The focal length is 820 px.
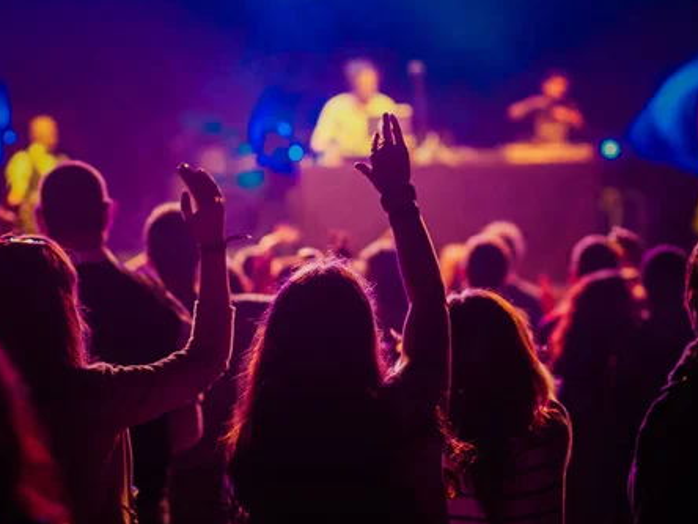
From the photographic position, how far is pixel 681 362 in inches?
101

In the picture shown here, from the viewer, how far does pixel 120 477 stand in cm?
230

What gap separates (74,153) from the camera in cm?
1299

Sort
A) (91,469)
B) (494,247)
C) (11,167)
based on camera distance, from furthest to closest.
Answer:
(11,167), (494,247), (91,469)

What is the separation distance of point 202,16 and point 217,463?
1073 centimetres

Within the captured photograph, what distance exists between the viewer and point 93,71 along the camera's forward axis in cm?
1284

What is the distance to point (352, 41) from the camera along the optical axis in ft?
46.1

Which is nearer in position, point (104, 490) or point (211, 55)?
point (104, 490)

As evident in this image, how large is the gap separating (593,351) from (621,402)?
0.26m

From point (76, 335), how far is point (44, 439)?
0.86 ft

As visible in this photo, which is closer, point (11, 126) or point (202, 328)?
point (202, 328)

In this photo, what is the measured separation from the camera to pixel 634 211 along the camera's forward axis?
421 inches

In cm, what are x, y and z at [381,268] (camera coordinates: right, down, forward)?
(16, 3, 410)

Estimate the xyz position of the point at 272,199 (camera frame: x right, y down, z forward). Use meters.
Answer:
(-0.82, -0.67, 8.78)

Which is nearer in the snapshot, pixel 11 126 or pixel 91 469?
pixel 91 469

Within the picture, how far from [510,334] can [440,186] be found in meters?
6.00

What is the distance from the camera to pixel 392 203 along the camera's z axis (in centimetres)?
218

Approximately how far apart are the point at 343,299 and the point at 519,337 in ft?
2.40

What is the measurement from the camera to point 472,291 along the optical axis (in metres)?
2.57

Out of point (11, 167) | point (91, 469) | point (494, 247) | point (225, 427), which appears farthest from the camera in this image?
point (11, 167)

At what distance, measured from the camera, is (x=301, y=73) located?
47.2ft

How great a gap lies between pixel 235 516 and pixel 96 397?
1.48 feet

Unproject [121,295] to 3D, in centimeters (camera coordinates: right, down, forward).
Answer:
(-87, 13, 313)
